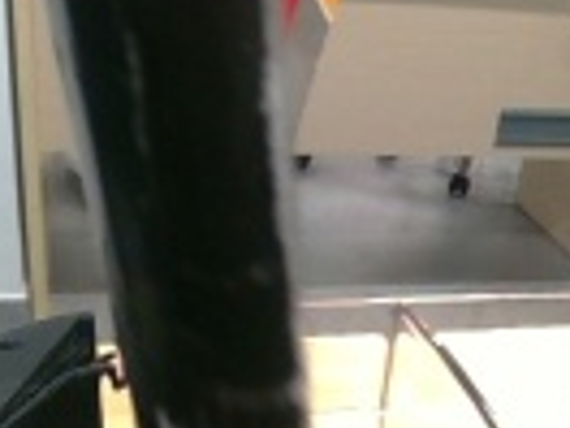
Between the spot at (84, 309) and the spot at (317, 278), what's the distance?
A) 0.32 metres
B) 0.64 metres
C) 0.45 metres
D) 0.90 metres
C)
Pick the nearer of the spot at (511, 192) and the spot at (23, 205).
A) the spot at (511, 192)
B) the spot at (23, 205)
B)
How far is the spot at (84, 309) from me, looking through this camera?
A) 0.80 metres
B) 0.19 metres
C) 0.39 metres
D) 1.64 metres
D)
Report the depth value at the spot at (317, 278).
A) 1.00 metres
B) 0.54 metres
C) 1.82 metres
C)
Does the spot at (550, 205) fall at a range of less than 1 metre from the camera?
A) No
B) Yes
A)
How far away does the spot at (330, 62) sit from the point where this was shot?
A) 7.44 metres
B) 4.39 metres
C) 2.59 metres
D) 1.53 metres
D)
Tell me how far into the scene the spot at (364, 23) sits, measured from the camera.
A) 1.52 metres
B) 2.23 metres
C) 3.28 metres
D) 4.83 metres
A)
